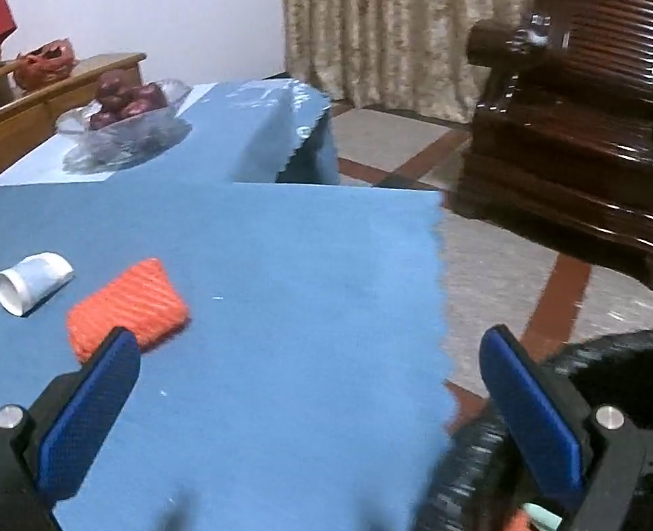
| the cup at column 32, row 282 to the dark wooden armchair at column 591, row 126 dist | 141 centimetres |
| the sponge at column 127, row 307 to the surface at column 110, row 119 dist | 48 centimetres |
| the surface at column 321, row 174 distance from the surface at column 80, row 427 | 107 centimetres |
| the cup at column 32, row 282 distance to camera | 36 centimetres |
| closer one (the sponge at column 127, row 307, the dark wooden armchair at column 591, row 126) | The sponge |
